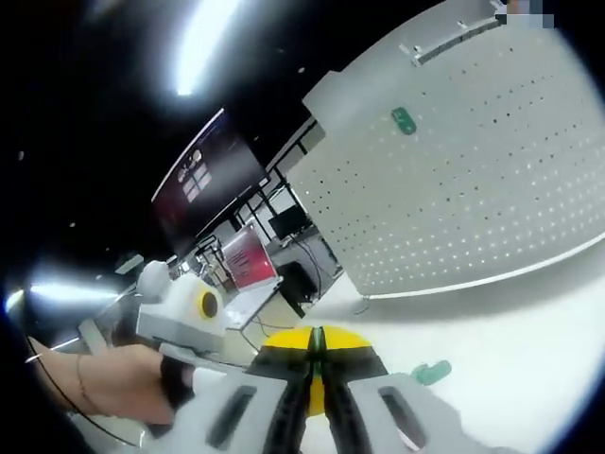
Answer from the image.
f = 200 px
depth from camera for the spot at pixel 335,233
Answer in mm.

Approx. 449 mm.

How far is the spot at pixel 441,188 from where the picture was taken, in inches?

Approx. 10.1 in.

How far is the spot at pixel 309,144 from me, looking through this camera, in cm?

Approx. 393.9 cm.

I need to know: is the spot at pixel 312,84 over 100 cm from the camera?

Yes.

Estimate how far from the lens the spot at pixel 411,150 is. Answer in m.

Approx. 0.260 m.

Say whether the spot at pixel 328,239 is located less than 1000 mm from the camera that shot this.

Yes.

